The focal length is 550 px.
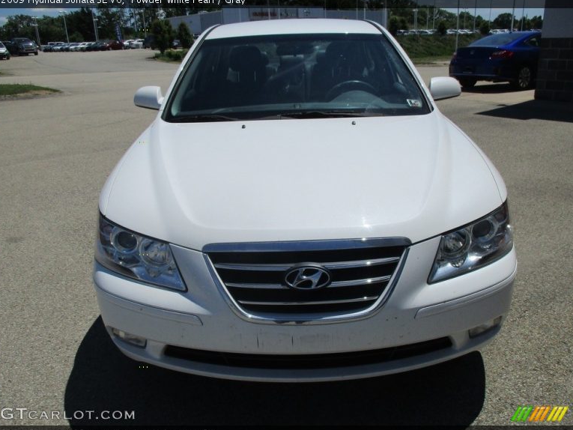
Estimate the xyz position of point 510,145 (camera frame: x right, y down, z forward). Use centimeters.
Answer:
(313, -97, 772)

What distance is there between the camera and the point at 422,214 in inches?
85.2

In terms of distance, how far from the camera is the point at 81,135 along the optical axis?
957 centimetres

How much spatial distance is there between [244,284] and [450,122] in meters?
1.92

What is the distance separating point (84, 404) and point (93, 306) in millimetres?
977

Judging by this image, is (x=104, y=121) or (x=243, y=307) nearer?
(x=243, y=307)

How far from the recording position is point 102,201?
8.24 ft

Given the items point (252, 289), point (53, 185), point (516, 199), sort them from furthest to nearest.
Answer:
point (53, 185), point (516, 199), point (252, 289)

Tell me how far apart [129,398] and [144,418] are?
163mm

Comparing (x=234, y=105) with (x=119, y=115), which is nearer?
(x=234, y=105)

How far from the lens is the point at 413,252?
2.08m

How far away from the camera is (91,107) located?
13.5 metres

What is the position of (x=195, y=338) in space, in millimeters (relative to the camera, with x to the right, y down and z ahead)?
(-348, 470, 2108)

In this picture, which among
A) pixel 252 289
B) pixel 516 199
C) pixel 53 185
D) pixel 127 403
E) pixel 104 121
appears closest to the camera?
pixel 252 289

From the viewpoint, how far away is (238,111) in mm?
3339

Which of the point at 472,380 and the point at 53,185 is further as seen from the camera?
the point at 53,185

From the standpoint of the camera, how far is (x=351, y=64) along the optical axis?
3.67 m

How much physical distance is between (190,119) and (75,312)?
1361mm

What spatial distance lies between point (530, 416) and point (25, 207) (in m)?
4.94

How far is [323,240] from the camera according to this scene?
205 centimetres

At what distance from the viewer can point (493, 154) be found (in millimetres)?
7181

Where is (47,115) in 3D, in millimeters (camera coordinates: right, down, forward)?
(-5255, -2183, 12195)

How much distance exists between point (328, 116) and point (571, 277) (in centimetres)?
194
